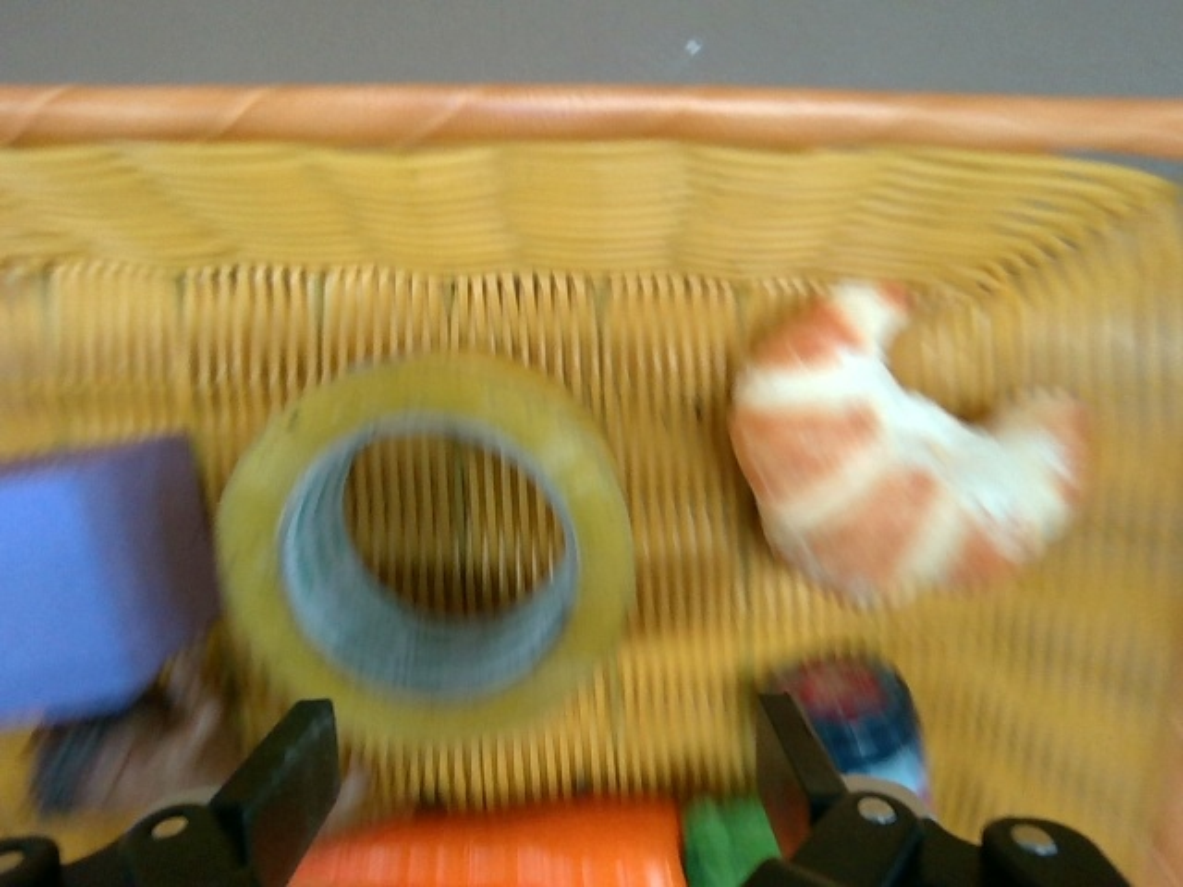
Question: With the camera held level facing north, which way from centre lies the croissant, west or east?
Answer: east

Question: In a NumPy image array indexed as img[row, col] with row 0 at the top, is the row index of the tape larger than that of the croissant?
Answer: yes

Question: If the tape should be pushed toward the croissant, do the fingers go on its right or left side in the camera image?
Answer: left

Question: Within the frame, could more equal-width items be lined up side by side to the left of the tape than to its right?
Answer: no

